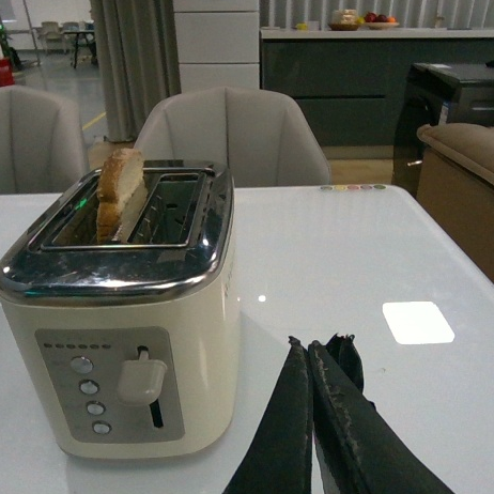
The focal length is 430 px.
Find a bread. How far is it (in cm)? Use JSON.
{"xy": [122, 189], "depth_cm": 33.7}
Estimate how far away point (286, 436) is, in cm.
6.9
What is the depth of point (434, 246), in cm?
66.6
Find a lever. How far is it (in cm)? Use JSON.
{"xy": [139, 387], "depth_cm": 24.6}
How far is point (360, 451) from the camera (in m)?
0.065
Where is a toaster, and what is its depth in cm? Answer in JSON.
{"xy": [124, 327], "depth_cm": 25.2}
